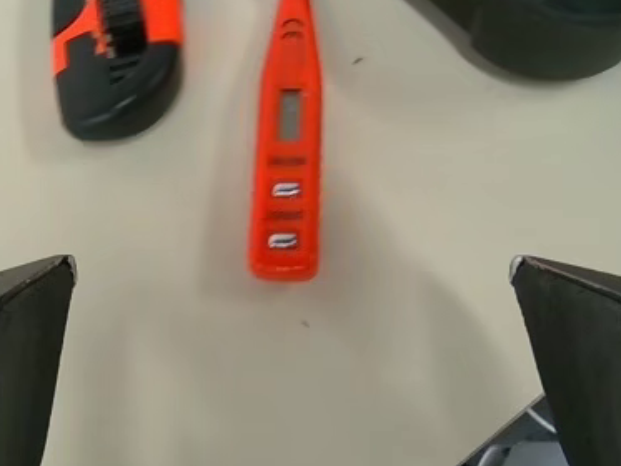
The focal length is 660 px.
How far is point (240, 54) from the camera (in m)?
0.19
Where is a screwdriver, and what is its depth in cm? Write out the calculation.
Pixel: (285, 207)
Edge pixels: (260, 100), (320, 102)
Apparent size = sqrt((320 - 260)^2 + (102 - 100)^2) = 60 px
Actual size: about 1.5 cm
Distance = focal length * actual size / apparent size = 660 * 1.5 / 60 = 16.5 cm
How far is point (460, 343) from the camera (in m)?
0.16
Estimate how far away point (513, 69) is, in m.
0.17
